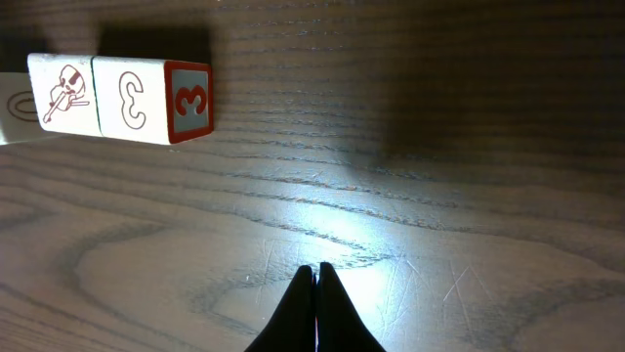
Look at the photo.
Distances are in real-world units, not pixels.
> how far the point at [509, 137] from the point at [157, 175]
15.0 centimeters
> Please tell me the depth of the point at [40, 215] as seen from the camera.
18.5 centimeters
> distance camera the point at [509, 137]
10.9 centimeters
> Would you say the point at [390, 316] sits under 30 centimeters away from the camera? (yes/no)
yes
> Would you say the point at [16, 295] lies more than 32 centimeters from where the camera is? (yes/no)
no
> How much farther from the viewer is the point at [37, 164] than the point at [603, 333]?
5.6 centimeters
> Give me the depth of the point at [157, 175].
15.4 centimeters
